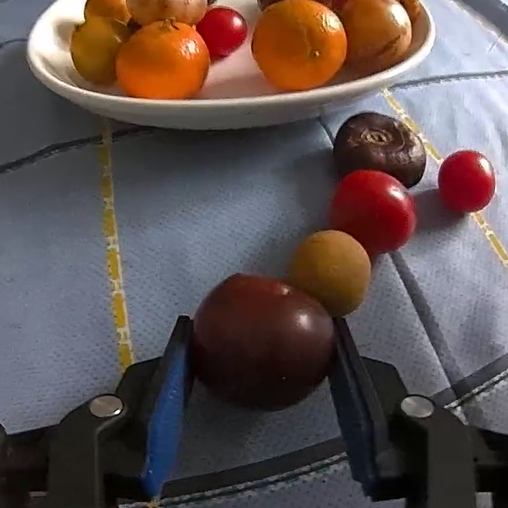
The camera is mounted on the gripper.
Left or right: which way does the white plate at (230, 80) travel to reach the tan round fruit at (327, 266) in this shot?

Right

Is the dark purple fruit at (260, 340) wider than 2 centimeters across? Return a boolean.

True

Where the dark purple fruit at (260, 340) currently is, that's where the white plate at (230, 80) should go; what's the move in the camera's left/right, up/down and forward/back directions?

Right 1.6 centimeters, down 10.6 centimeters and back 11.7 centimeters

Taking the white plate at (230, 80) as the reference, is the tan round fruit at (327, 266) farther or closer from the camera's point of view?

Closer

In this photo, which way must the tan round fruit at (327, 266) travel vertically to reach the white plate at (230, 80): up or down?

Up

